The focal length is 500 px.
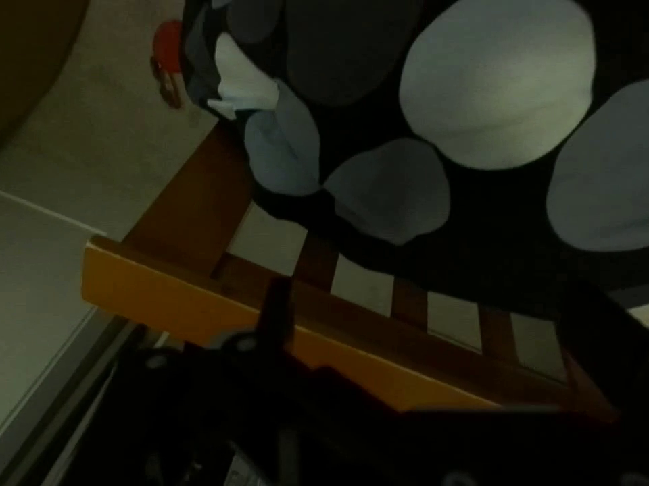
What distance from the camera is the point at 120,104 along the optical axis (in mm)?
1390

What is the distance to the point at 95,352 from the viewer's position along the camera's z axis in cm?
141.1

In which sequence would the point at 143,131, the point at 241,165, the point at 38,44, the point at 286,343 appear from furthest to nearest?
the point at 143,131, the point at 38,44, the point at 241,165, the point at 286,343

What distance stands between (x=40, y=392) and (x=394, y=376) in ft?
3.34

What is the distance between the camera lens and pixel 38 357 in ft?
3.65

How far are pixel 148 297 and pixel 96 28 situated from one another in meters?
1.14

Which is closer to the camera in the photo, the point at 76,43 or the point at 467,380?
the point at 467,380

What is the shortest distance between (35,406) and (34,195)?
0.63 metres

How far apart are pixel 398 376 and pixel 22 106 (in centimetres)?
126.9

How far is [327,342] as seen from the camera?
37.7cm

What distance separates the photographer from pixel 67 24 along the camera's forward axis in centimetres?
118.0

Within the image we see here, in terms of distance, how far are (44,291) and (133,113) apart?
0.53 m

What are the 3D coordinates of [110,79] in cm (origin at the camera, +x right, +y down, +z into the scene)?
(-57.6, -44.0, 134.7)

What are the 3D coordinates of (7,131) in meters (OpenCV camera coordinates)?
(-0.956, -0.335, 1.513)

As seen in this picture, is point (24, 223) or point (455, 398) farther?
point (24, 223)

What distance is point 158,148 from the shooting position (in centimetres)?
145.8

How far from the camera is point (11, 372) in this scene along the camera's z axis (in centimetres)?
106.8

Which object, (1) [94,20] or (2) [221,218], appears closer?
(2) [221,218]

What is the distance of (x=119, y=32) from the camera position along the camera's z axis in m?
1.26

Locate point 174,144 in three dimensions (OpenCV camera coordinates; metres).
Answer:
(-0.431, -0.284, 1.439)

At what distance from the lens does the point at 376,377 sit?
0.39 metres

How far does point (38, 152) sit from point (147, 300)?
55.83 inches

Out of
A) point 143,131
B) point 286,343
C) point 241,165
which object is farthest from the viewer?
point 143,131
